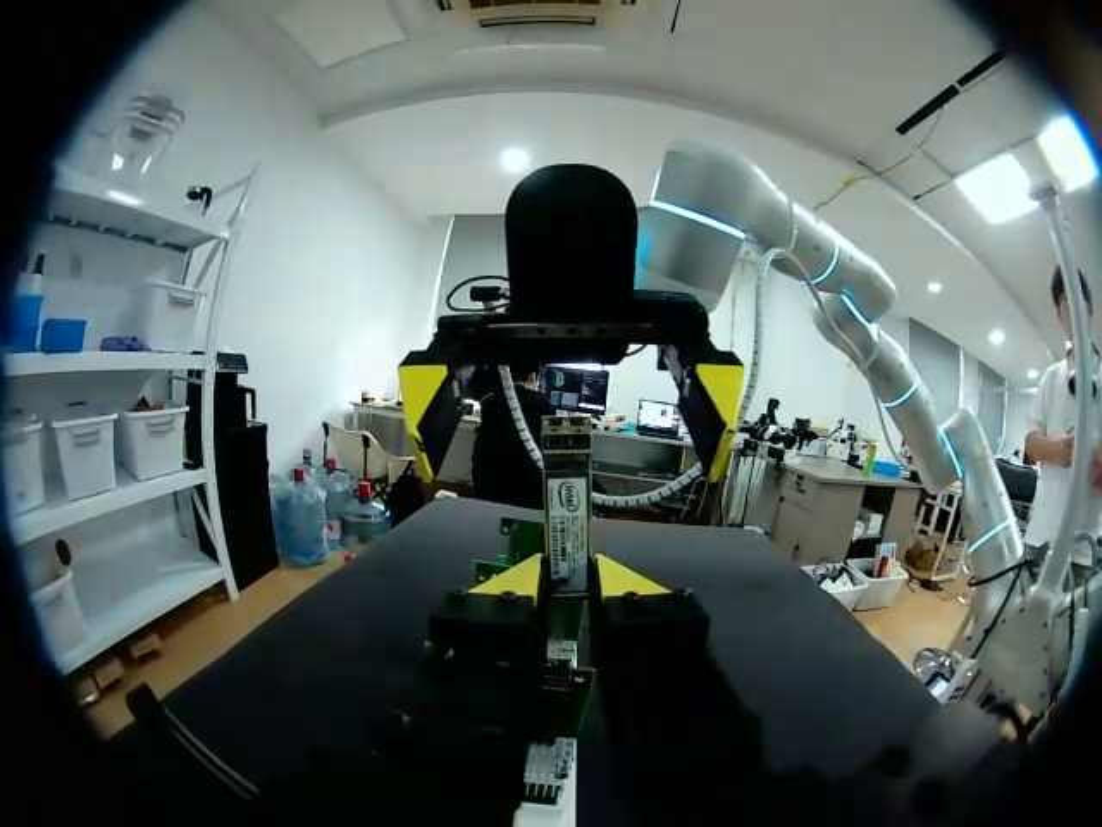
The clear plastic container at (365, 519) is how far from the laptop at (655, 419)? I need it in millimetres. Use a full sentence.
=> Going straight from the laptop at (655, 419) to the clear plastic container at (365, 519) covers 2166 mm.
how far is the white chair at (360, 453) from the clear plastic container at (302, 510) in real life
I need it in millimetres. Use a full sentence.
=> The white chair at (360, 453) lies at a distance from the clear plastic container at (302, 510) of about 547 mm.
